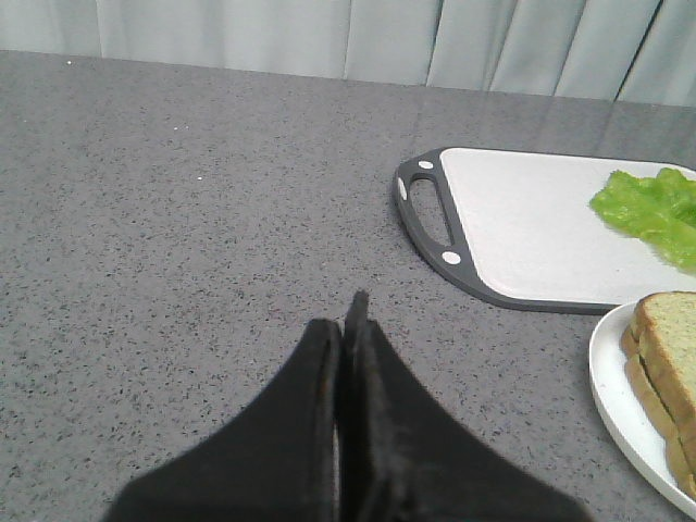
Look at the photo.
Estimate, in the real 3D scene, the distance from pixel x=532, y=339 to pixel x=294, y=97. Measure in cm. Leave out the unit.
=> 42.7
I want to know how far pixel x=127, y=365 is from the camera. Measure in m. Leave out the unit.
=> 0.329
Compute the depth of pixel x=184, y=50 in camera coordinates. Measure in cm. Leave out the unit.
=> 69.8
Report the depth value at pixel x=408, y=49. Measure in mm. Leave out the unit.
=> 712
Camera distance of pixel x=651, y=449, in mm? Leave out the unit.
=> 315
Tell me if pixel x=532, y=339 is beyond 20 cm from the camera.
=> yes
